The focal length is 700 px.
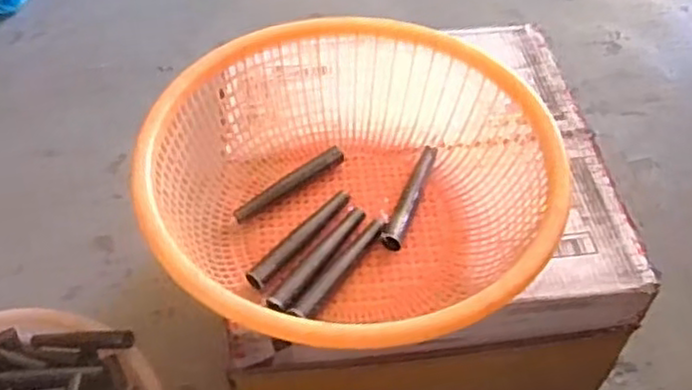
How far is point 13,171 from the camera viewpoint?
1182 millimetres

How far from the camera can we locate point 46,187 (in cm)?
116.3

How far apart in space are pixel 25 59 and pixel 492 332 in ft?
3.595

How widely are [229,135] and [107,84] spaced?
0.622m

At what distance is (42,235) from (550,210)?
0.820m

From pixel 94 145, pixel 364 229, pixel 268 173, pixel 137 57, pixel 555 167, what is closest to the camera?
pixel 555 167

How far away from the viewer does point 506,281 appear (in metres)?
0.575

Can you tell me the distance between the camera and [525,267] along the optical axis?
0.579 meters

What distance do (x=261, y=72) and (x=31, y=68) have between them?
0.752 metres

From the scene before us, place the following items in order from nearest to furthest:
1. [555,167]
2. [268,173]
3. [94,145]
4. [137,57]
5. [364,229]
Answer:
[555,167] → [364,229] → [268,173] → [94,145] → [137,57]

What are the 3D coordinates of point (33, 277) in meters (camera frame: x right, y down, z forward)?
(-0.476, 0.126, 1.063)

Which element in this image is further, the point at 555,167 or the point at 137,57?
the point at 137,57

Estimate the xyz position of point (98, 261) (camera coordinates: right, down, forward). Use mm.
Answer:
(-388, 104, 1093)

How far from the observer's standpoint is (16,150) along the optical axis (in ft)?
3.984

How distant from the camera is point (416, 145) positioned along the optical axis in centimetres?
84.3

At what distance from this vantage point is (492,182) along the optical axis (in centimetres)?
77.4

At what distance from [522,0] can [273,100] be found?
882mm

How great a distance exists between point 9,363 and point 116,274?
10.66 inches

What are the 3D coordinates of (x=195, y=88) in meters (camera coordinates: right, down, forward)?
(-0.159, -0.112, 0.737)

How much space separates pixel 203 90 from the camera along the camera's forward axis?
747 mm

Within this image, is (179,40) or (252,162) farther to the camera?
(179,40)

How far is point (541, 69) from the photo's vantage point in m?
0.931

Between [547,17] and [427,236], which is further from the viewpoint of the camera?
[547,17]
